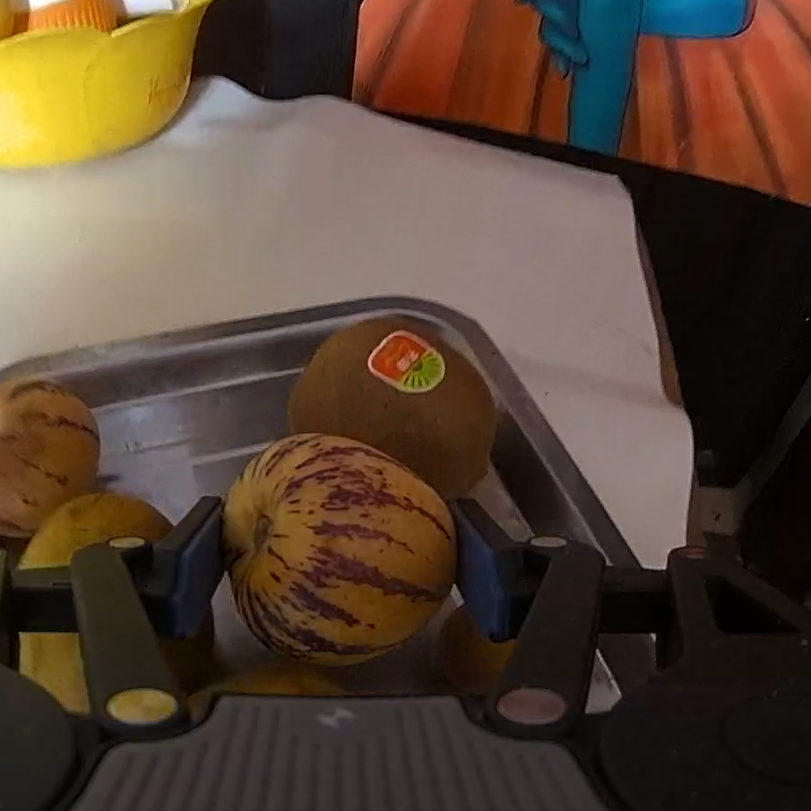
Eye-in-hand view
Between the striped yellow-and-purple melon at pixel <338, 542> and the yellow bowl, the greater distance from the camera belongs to the yellow bowl.
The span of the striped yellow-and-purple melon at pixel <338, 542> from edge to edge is 1.8 inches.
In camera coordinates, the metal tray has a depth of 9.4 inches.
